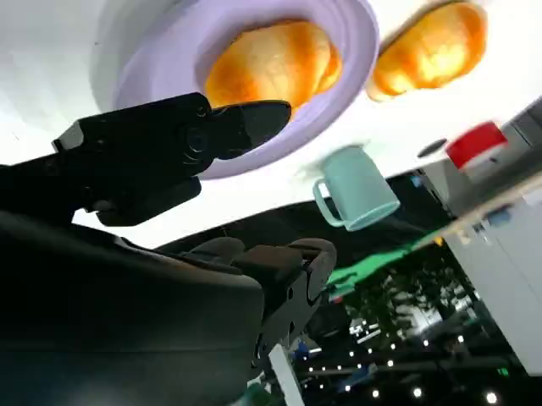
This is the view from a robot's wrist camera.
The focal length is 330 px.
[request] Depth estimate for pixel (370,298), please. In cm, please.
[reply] In this image, the depth of pixel (370,298) is roughly 417.8 cm.
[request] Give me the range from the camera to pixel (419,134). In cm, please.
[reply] Seen from the camera, pixel (419,134) lies at a depth of 52.5 cm.
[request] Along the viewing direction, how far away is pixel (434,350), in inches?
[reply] In camera coordinates, pixel (434,350) has a depth of 164.4 in.
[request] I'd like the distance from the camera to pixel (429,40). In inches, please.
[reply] From the lens, pixel (429,40) is about 10.5 in away.
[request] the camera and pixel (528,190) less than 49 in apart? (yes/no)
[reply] No
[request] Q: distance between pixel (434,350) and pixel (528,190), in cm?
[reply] Pixel (528,190) lies at a distance from pixel (434,350) of about 320.3 cm.
